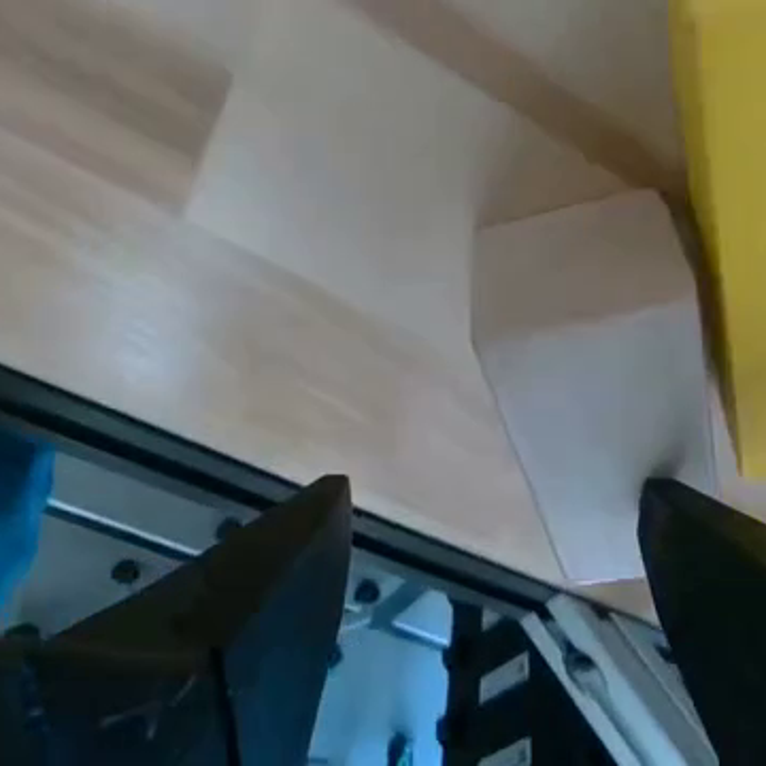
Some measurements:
If the yellow bar were nudged slightly rightward in the image, would it get farther sideways from the pale wood block near (588, 343)?
Answer:
yes
Suppose the yellow bar and the pale wood block near (588, 343) swapped spots. In the image, which side of the pale wood block near (588, 343) would the yellow bar then be on: right or left?
Answer:
left
